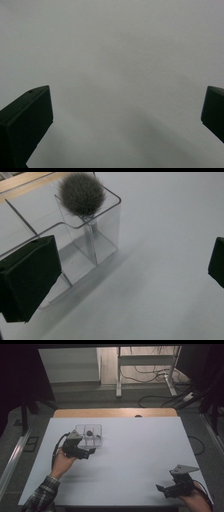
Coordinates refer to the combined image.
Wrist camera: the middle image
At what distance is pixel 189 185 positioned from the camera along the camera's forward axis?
309 mm

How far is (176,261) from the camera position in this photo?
0.211 metres

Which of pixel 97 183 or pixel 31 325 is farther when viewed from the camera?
pixel 31 325

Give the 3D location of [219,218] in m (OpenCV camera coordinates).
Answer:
(0.194, -0.068, 0.256)

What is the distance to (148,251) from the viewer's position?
8.71 inches

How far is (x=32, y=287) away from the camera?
0.069 m

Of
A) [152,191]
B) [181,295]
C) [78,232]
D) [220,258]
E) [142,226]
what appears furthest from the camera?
[152,191]

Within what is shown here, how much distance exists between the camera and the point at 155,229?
244 mm

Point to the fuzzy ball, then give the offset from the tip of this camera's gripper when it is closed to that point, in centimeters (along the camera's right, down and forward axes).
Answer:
[82,193], offset (-3.2, -3.2, -1.6)

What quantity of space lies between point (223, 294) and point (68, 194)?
0.692 feet

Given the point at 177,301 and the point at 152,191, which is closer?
the point at 177,301

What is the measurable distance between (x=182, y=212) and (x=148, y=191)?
83mm

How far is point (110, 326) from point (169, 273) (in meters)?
0.102

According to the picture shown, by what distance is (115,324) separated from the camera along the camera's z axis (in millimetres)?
170

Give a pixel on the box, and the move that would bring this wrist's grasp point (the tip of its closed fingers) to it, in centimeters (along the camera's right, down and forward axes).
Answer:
(93, 239), offset (-3.3, -1.3, 4.9)

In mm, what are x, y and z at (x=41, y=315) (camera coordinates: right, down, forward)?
(-78, 67, 178)

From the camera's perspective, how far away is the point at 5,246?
0.753 ft

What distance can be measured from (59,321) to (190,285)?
0.545ft

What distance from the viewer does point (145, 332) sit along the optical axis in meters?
0.164
